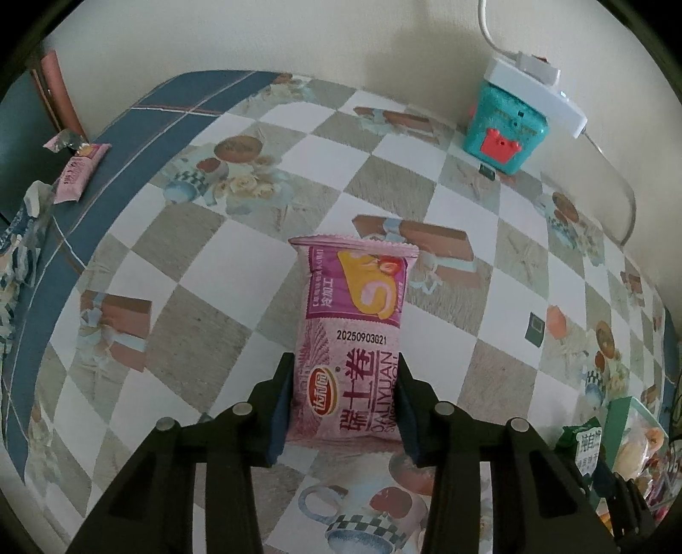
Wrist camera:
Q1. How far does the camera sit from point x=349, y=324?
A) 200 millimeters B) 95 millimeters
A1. B

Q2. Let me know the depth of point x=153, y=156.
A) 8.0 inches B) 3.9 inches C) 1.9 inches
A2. A

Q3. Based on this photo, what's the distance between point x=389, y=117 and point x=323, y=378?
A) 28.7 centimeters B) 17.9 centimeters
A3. A

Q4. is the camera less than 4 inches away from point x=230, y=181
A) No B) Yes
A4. A

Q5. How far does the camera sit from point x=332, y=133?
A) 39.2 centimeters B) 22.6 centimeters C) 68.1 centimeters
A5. B

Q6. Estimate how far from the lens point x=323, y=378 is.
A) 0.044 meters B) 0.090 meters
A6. B

